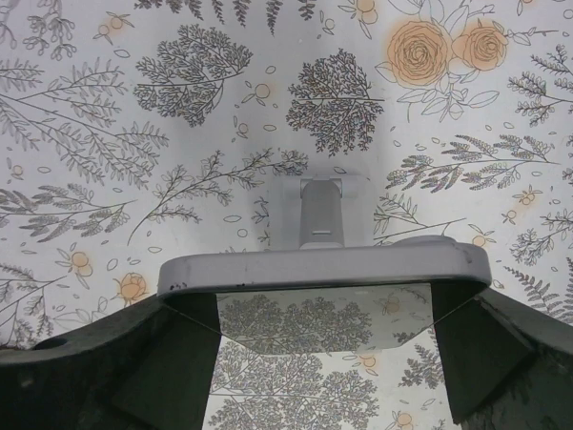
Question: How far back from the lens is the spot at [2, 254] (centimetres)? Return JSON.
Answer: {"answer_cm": 29.1}

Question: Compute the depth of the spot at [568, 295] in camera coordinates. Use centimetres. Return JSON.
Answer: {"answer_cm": 26.4}

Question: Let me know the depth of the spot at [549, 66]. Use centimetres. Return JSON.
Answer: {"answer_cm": 24.1}

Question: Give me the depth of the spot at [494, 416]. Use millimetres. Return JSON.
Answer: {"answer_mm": 85}

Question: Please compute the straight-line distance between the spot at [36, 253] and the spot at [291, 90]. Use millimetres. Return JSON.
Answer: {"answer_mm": 199}

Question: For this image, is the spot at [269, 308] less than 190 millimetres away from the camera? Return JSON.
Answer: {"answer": true}

